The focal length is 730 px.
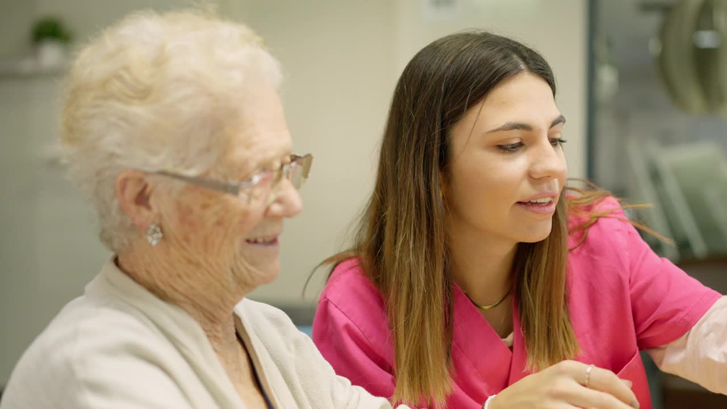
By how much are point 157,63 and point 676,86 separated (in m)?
3.25

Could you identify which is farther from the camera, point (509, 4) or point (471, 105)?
point (509, 4)

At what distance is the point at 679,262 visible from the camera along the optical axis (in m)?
3.31

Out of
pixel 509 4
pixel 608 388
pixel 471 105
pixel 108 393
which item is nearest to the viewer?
pixel 108 393

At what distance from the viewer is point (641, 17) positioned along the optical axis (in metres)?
3.62

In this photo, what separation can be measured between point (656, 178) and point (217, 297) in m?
3.22

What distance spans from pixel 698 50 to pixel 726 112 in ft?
1.09

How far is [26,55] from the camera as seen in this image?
4.05m

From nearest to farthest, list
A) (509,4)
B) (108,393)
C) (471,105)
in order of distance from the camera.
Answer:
(108,393) → (471,105) → (509,4)

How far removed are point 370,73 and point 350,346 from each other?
223cm

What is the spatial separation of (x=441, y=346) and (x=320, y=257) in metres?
2.20

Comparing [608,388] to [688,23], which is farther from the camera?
[688,23]

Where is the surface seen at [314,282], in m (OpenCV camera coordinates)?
(-0.25, 0.40, 3.78)

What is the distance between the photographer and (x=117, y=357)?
0.86 metres

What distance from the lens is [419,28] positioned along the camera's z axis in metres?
3.43

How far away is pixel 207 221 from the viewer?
3.11ft

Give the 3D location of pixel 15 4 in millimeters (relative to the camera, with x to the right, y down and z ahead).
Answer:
(-1926, -1103, 4047)

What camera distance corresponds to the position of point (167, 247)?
3.16 feet

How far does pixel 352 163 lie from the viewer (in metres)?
3.61

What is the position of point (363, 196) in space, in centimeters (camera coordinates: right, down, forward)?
(0, -4, 362)

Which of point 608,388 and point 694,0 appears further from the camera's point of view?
point 694,0

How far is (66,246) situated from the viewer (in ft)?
13.4

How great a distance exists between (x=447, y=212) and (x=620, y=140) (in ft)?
7.97
